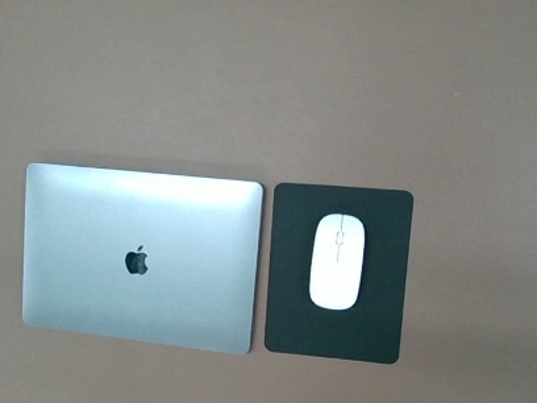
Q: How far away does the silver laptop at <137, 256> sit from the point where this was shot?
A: ~63.3 cm
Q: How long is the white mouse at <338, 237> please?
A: ~11.1 cm
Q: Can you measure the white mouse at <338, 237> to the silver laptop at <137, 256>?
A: ~24.9 cm
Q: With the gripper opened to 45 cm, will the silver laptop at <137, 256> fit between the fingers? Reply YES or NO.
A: YES
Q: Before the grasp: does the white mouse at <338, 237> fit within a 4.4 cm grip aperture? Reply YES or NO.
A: NO
